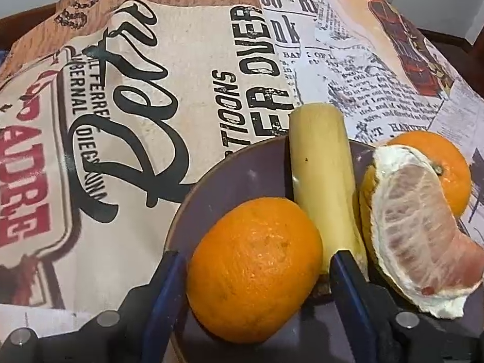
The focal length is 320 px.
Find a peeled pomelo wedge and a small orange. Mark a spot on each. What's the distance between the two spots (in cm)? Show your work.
Peeled pomelo wedge: at (423, 253), depth ≈ 14.4 cm
Small orange: at (254, 269), depth ≈ 10.1 cm
Difference across the image ≈ 8.6 cm
Depth difference = 14.4 − 10.1 = 4.3 cm
Straight-line distance = √(difference across the image² + depth difference²) = √(8.6² + 4.3²) = 9.6 cm
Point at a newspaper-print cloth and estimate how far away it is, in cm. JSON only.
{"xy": [180, 58], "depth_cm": 28.6}
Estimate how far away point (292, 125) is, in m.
0.19
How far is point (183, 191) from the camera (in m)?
0.19
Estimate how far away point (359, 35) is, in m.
0.37
